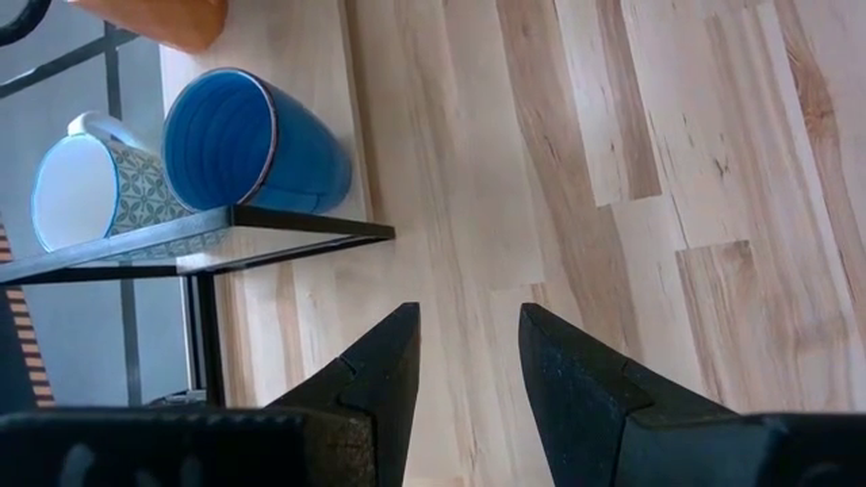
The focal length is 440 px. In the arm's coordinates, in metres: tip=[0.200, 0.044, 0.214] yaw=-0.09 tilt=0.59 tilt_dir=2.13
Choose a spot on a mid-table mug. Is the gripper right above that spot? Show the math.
Mid-table mug: at (103, 196)
Spot straight below the gripper: (568, 303)
Error right in the image ≈ -0.267 m
Error up in the image ≈ 0.070 m
Image right, in the arm's axes = (cos(yaw), sin(yaw)) = (cos(-0.09), sin(-0.09)) = (0.996, -0.090)
Image up, in the arm's axes = (-sin(yaw), cos(yaw)) = (0.090, 0.996)
Move = error right × image right + error up × image up = -0.267 × (0.996, -0.090) + 0.070 × (0.090, 0.996) = (-0.260, 0.094) m
New position = tip + move = (0.200, 0.044) + (-0.260, 0.094) = (-0.060, 0.138) m
Distance to move = √((-0.260)² + 0.094²) = 0.276 m
Lined up (within 0.02 m)? 0.276 ≥ 0.02, so no
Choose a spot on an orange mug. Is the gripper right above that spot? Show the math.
Orange mug: at (181, 22)
Spot straight below the gripper: (568, 303)
Error right in the image ≈ -0.287 m
Error up in the image ≈ 0.231 m
Image right, in the arm's axes = (cos(yaw), sin(yaw)) = (cos(-0.09), sin(-0.09)) = (0.996, -0.090)
Image up, in the arm's axes = (-sin(yaw), cos(yaw)) = (0.090, 0.996)
Move = error right × image right + error up × image up = -0.287 × (0.996, -0.090) + 0.231 × (0.090, 0.996) = (-0.265, 0.256) m
New position = tip + move = (0.200, 0.044) + (-0.265, 0.256) = (-0.065, 0.300) m
Distance to move = √((-0.265)² + 0.256²) = 0.368 m
Lined up (within 0.02 m)? 0.368 ≥ 0.02, so no
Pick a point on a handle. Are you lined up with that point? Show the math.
Handle: at (98, 123)
Spot straight below the gripper: (568, 303)
Error right in the image ≈ -0.300 m
Error up in the image ≈ 0.129 m
Image right, in the arm's axes = (cos(yaw), sin(yaw)) = (cos(-0.09), sin(-0.09)) = (0.996, -0.090)
Image up, in the arm's axes = (-sin(yaw), cos(yaw)) = (0.090, 0.996)
Move = error right × image right + error up × image up = -0.300 × (0.996, -0.090) + 0.129 × (0.090, 0.996) = (-0.287, 0.155) m
New position = tip + move = (0.200, 0.044) + (-0.287, 0.155) = (-0.087, 0.199) m
Distance to move = √((-0.287)² + 0.155²) = 0.326 m
Lined up (within 0.02 m)? 0.326 ≥ 0.02, so no
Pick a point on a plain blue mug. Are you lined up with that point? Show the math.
Plain blue mug: at (253, 154)
Spot straight below the gripper: (568, 303)
Error right in the image ≈ -0.198 m
Error up in the image ≈ 0.106 m
Image right, in the arm's axes = (cos(yaw), sin(yaw)) = (cos(-0.09), sin(-0.09)) = (0.996, -0.090)
Image up, in the arm's axes = (-sin(yaw), cos(yaw)) = (0.090, 0.996)
Move = error right × image right + error up × image up = -0.198 × (0.996, -0.090) + 0.106 × (0.090, 0.996) = (-0.188, 0.123) m
New position = tip + move = (0.200, 0.044) + (-0.188, 0.123) = (0.012, 0.167) m
Distance to move = √((-0.188)² + 0.123²) = 0.225 m
Lined up (within 0.02 m)? 0.225 ≥ 0.02, so no
